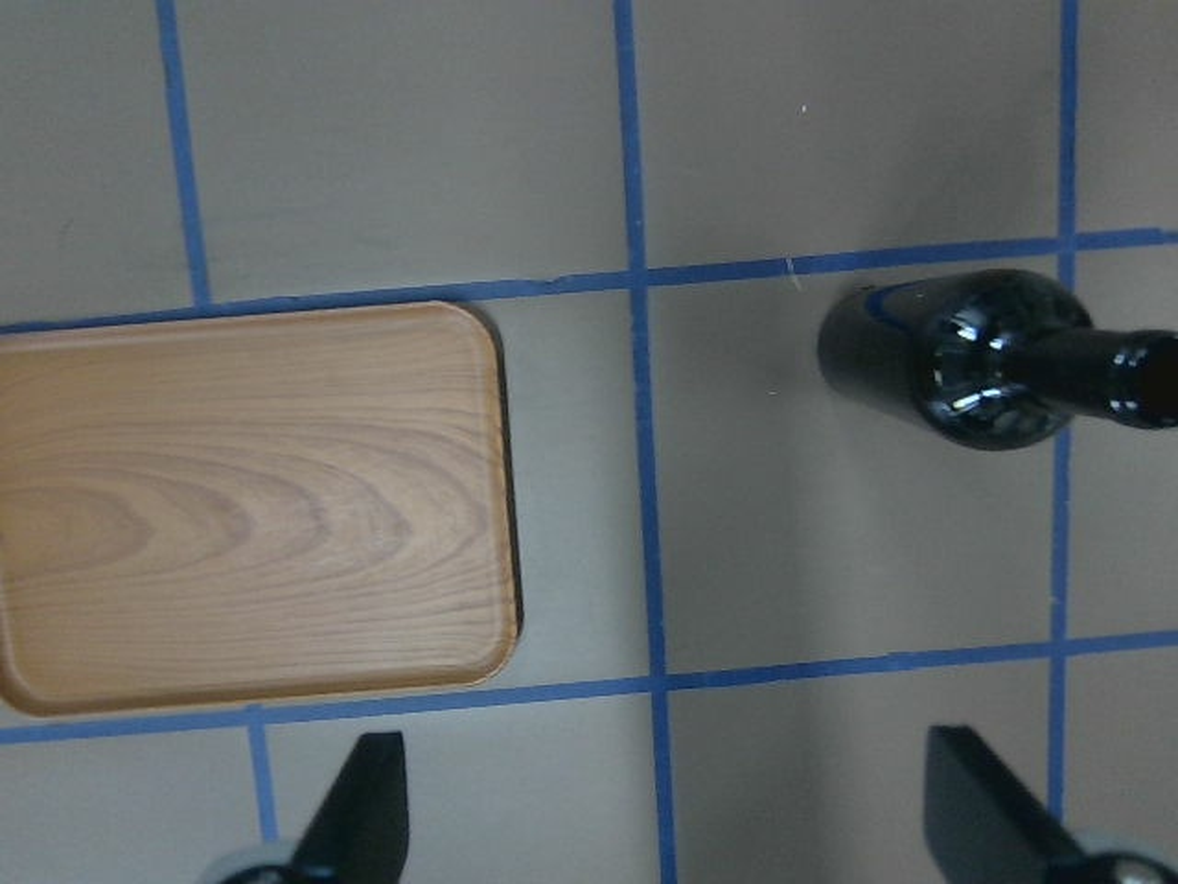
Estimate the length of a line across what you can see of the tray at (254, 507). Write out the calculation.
Actual size ≈ 22.5 cm
Edges: (234, 319), (263, 697)
Size in the image = √((263 - 234)² + (697 - 319)²) = 379 px
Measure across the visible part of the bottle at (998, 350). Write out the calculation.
Actual size ≈ 7.1 cm
Edges: (998, 269), (998, 448)
Size in the image = 448 - 269 = 179 px
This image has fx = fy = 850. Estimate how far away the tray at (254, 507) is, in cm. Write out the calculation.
Depth = focal length · actual size / size in the image = 850 · 22.5 / 379 = 50.5 cm
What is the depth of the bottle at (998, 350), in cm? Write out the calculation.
Depth = focal length · actual size / size in the image = 850 · 7.1 / 179 = 33.7 cm
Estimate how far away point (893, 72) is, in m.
0.47
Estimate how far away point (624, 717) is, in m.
0.52
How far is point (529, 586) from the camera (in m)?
0.51
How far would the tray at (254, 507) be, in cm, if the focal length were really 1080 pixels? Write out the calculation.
Depth = focal length · actual size / size in the image = 1080 · 22.5 / 379 = 64.1 cm
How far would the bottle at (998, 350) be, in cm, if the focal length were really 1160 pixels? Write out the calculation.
Depth = focal length · actual size / size in the image = 1160 · 7.1 / 179 = 46.0 cm
